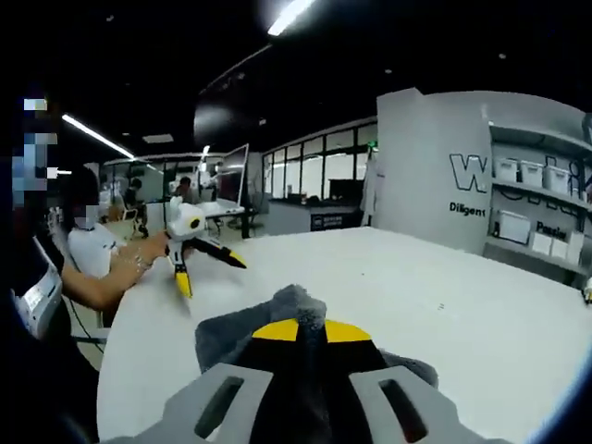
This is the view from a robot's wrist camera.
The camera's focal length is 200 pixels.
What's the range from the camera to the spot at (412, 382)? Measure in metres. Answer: 0.048m
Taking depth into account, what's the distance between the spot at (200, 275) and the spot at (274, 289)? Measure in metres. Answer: 0.204m
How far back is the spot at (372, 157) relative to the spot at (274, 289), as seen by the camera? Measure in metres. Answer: 2.141m
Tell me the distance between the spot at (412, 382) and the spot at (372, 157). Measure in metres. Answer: 2.869m
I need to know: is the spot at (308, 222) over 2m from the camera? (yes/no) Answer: yes
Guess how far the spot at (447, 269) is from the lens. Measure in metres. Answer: 0.526m
